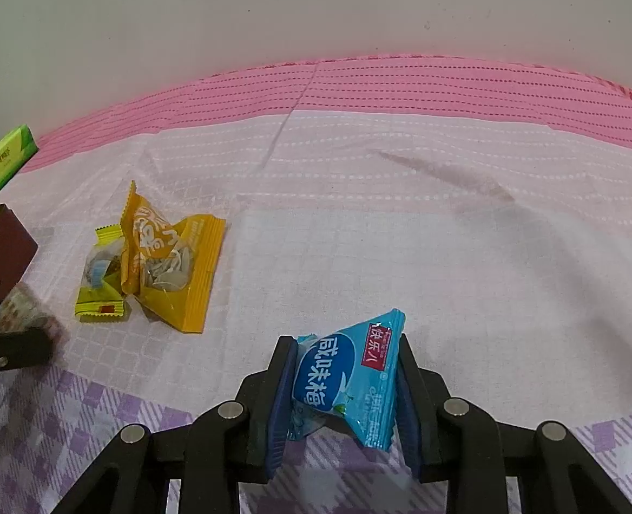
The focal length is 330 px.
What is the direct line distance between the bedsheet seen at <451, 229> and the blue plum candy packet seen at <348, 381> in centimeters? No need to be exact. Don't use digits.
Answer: Twelve centimetres
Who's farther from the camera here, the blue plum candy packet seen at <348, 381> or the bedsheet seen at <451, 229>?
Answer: The bedsheet
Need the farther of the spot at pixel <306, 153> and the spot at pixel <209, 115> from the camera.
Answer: The spot at pixel <209, 115>
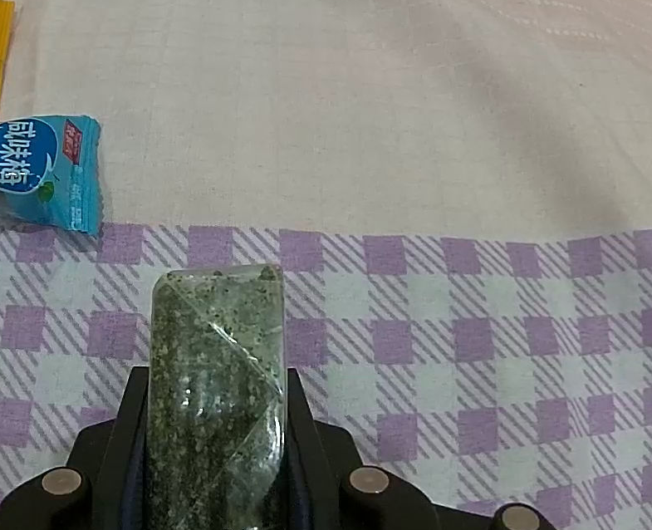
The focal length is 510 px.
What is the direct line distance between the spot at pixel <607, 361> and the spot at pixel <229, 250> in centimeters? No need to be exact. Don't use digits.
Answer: Fifteen centimetres
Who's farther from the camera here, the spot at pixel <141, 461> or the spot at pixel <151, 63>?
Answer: The spot at pixel <151, 63>
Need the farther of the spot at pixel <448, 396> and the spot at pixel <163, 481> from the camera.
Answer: The spot at pixel <448, 396>
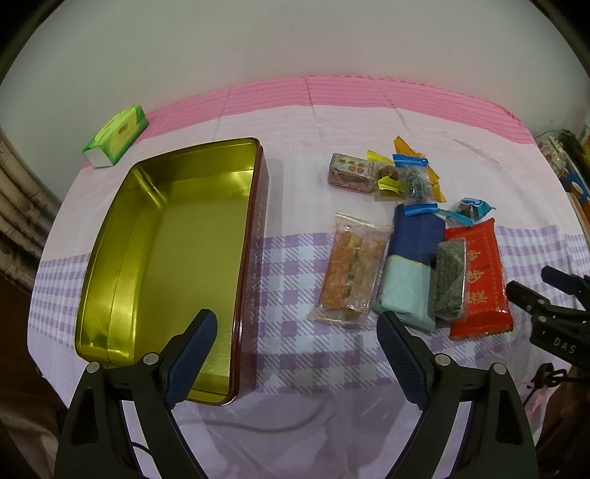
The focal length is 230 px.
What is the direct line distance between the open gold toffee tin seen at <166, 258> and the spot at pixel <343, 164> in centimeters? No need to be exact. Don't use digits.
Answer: Twenty-one centimetres
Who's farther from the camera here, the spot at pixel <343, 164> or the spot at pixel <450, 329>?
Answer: The spot at pixel <343, 164>
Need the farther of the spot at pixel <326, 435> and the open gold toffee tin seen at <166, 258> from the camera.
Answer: The open gold toffee tin seen at <166, 258>
